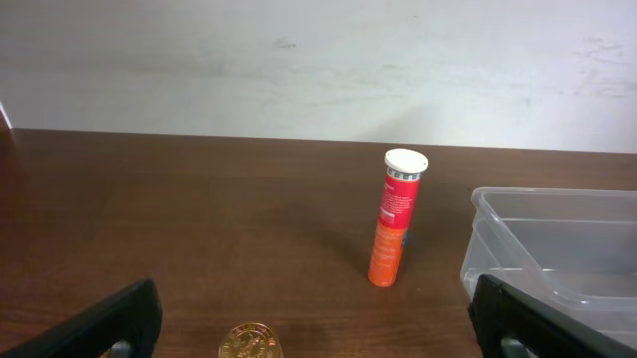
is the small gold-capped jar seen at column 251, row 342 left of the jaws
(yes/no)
Yes
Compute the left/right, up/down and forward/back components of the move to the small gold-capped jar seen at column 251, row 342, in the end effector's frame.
4.3 centimeters to the left, 11.3 centimeters down, 6.8 centimeters forward
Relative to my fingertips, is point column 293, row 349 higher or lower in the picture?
Lower
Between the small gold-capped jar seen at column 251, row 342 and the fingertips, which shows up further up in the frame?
The fingertips
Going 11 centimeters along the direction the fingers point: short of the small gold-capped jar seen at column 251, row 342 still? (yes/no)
No
